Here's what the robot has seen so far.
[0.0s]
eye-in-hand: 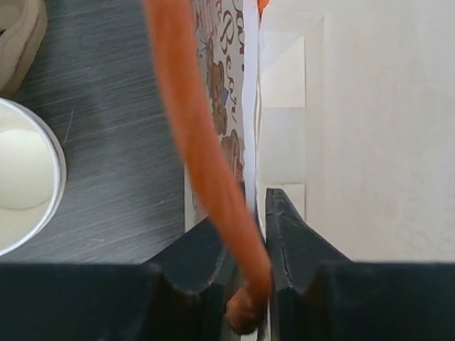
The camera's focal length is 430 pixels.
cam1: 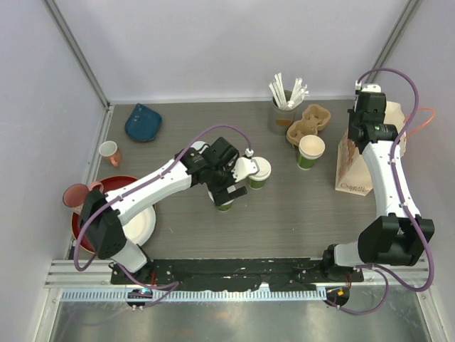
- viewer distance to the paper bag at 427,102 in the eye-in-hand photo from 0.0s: 30.8 centimeters.
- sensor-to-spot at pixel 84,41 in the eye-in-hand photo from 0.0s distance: 35.6 centimeters.
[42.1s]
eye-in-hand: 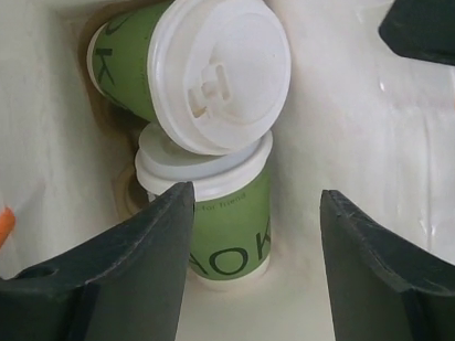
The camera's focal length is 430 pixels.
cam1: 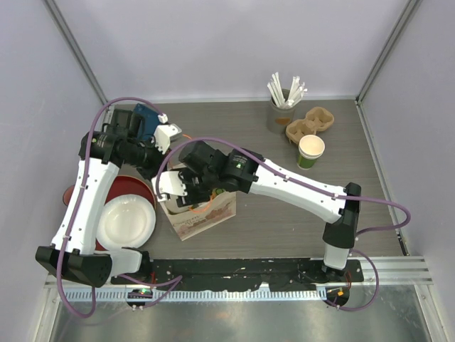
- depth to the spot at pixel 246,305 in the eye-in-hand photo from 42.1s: 30.1 centimeters.
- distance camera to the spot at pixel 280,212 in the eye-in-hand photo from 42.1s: 31.1 centimeters.
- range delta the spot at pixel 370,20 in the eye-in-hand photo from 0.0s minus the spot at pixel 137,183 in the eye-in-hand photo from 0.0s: -5.4 centimeters.
